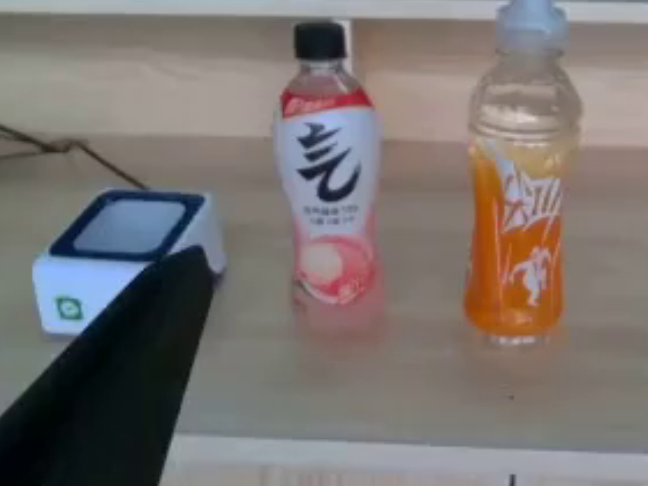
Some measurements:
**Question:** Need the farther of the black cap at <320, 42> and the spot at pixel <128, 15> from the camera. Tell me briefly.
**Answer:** The spot at pixel <128, 15>, by depth.

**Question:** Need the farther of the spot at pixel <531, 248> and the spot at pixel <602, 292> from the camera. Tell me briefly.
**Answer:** The spot at pixel <602, 292>, by depth.

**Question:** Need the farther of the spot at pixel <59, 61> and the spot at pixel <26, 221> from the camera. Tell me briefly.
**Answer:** The spot at pixel <59, 61>, by depth.

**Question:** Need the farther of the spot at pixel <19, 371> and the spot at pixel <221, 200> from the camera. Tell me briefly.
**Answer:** The spot at pixel <221, 200>, by depth.

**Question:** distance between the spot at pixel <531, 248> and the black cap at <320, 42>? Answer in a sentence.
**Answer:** That's roughly 16.8 centimetres.

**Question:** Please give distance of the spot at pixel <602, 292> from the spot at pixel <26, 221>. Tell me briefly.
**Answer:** Roughly 49.0 centimetres in a straight line.

